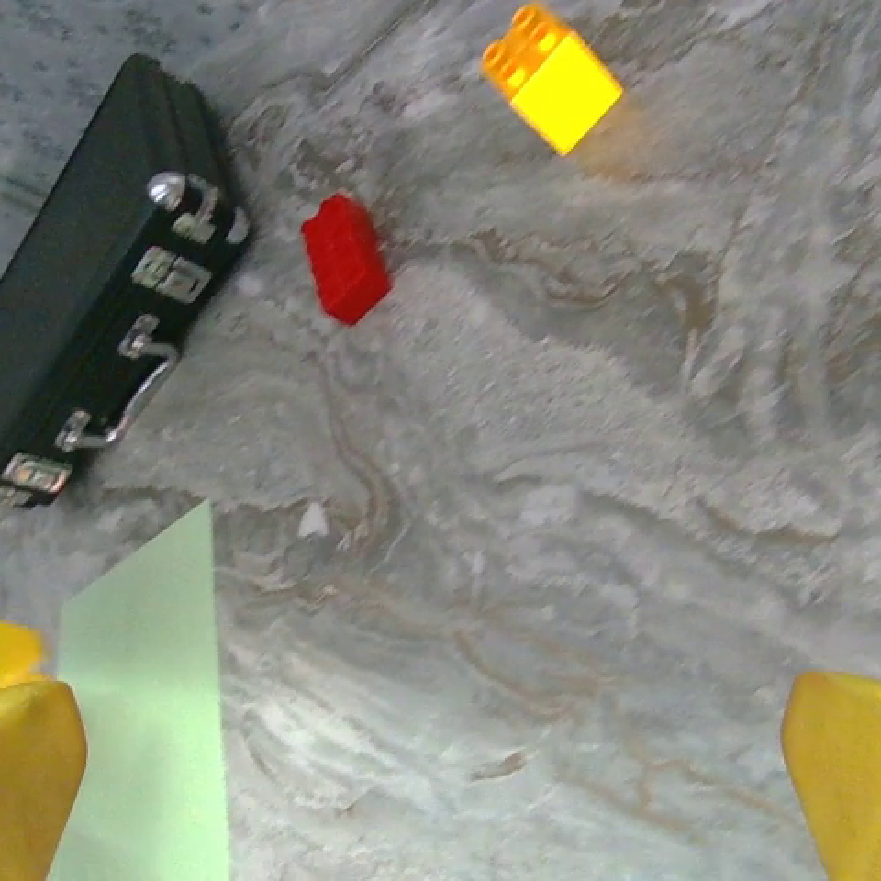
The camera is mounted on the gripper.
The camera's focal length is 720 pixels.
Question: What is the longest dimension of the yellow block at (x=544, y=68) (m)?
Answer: Approximately 0.048 meters.

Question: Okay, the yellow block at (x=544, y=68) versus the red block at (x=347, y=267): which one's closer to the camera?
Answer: The yellow block.

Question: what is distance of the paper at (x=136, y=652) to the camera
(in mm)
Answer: Approximately 431 millimeters.

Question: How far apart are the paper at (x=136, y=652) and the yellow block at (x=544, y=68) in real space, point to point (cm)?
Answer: Approximately 38.3 centimeters.

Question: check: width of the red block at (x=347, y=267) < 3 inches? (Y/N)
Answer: Y.

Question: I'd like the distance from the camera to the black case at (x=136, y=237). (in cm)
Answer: Approximately 42.0 centimeters.

